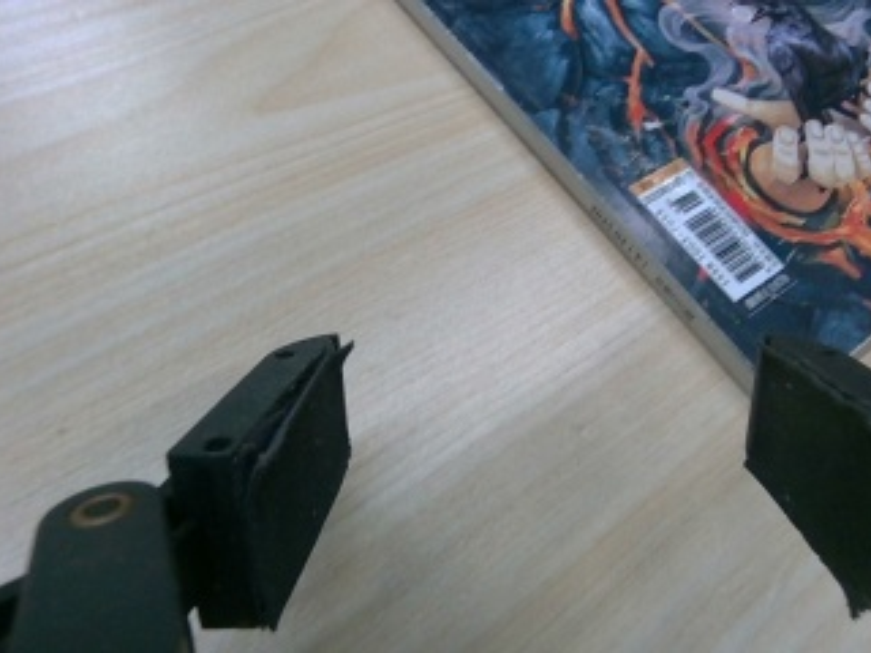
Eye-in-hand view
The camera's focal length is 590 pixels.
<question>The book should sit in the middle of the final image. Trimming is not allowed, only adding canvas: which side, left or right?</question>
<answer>Right</answer>
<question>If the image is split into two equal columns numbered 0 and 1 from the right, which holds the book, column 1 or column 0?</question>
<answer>Column 0</answer>
